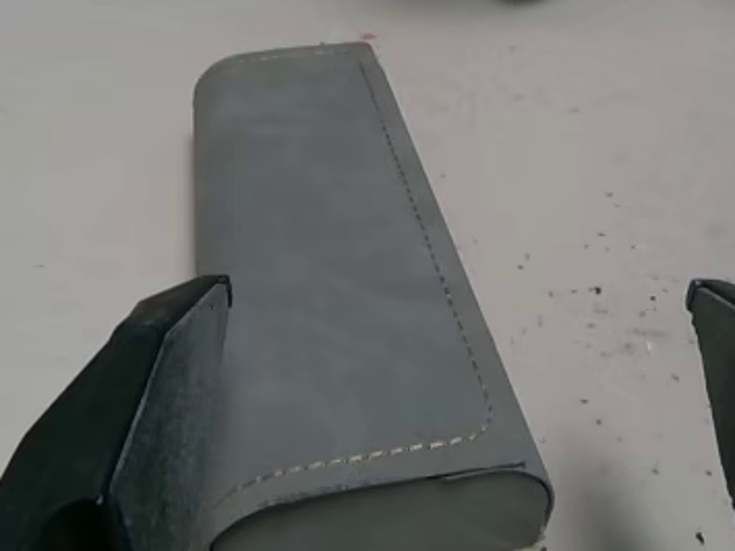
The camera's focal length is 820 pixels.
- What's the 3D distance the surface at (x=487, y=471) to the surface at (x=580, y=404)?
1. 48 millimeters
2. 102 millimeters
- 1
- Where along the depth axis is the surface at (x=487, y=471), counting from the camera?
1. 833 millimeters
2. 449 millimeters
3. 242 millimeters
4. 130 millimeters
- 4
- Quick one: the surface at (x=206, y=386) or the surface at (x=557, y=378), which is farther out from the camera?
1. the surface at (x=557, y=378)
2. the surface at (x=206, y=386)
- 1
